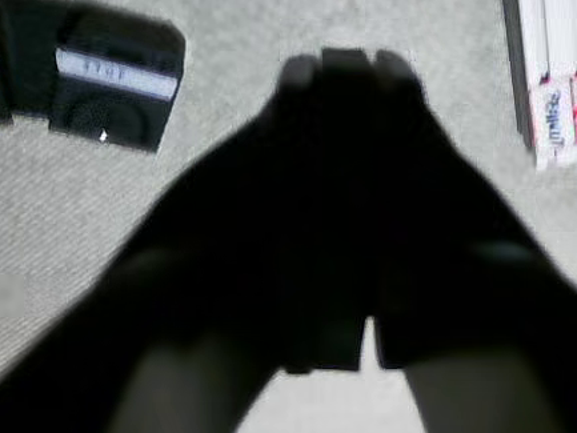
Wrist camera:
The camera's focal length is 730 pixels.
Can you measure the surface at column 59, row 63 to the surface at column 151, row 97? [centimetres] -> I get 6.9 cm.
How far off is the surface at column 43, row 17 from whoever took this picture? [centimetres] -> The surface at column 43, row 17 sits about 51.3 cm away.
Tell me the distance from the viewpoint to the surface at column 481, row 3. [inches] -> It's about 20.8 in away.
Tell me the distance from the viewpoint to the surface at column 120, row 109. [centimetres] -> 54.9 cm or so.
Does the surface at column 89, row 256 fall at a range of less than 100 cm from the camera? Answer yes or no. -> yes
